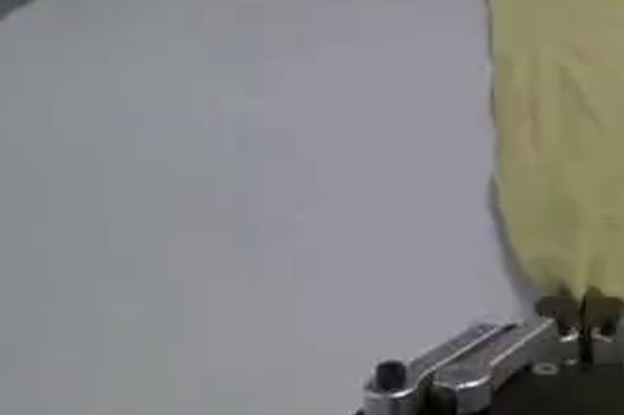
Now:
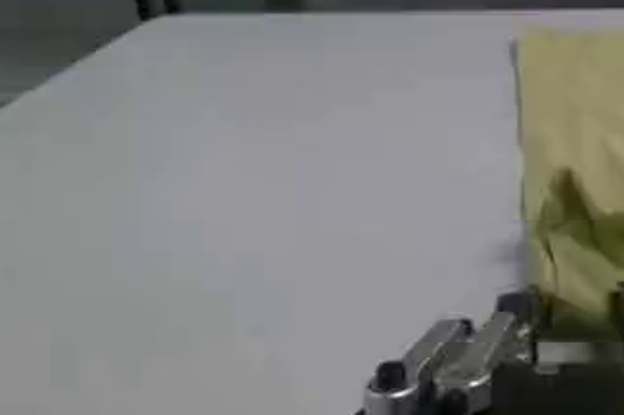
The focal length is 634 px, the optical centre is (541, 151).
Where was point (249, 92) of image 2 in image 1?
[257, 5]
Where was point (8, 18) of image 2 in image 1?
out of view
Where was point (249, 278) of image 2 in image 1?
[283, 140]
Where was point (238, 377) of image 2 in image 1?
[287, 200]
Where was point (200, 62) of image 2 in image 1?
out of view
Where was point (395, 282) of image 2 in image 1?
[399, 148]
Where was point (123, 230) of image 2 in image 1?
[172, 102]
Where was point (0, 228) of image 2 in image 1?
[67, 94]
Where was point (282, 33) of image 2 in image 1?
out of view
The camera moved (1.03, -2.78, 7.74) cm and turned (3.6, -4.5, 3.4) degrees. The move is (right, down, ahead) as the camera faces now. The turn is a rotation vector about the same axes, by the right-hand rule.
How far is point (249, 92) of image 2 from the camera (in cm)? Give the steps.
In image 1: (257, 5)
Lens distortion: small
Without the rotation = (257, 5) rotated by (-3.6, 4.5, -3.4) degrees = (311, 65)
Disparity in x = 311 − 249 = 62 px
Pixels from centre = 311 − 541 = -230 px
Depth = (focal length × move right − pixels from centre × move ahead) ÷ disparity = (634 × 1.03 − (-230) × 7.74) ÷ 62 = (653.02 − (-1780.2)) ÷ 62 = 2433.22 ÷ 62 = 39.2 cm
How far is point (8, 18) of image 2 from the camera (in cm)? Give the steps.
In image 1: out of view, so can't triangulate
Depth by eye ≈ 128.0 cm
